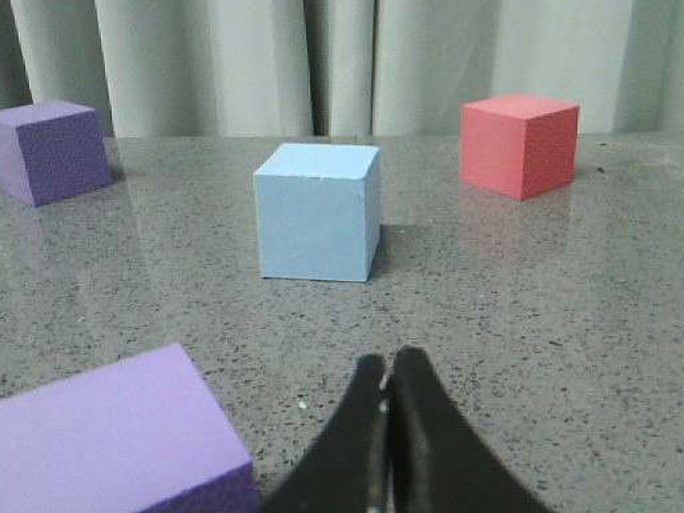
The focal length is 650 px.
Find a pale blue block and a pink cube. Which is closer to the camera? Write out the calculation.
Pale blue block: at (316, 189), depth ≈ 34.3 cm
Pink cube: at (519, 137), depth ≈ 45.2 cm
Compare the depths: 34.3 < 45.2
Answer: pale blue block
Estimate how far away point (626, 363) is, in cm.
28.7
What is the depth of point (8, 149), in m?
0.469
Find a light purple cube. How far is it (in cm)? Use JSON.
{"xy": [117, 460], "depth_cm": 15.5}
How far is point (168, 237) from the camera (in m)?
0.421
